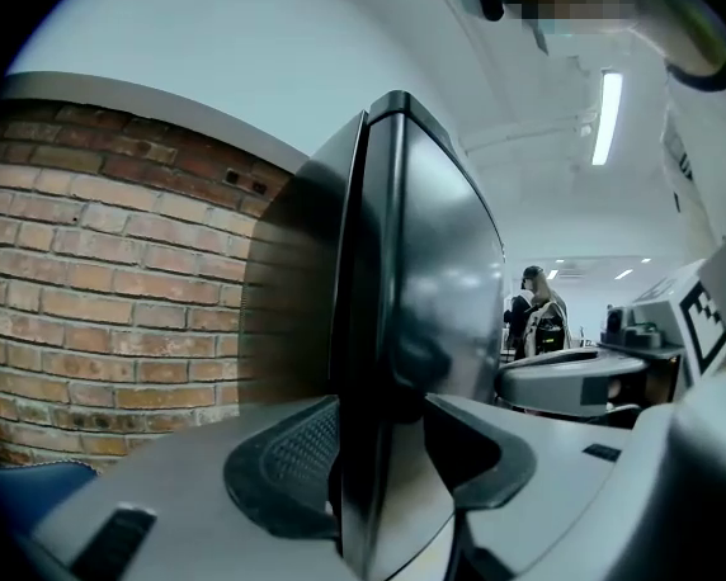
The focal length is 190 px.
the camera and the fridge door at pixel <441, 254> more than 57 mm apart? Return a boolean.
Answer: true
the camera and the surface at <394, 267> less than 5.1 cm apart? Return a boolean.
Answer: false
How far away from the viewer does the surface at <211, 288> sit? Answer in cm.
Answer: 37.1 cm
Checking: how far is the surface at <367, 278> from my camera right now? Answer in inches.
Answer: 4.2 in
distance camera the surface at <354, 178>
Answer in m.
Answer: 0.122 m
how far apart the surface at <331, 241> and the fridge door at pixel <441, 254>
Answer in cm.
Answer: 7.5 cm
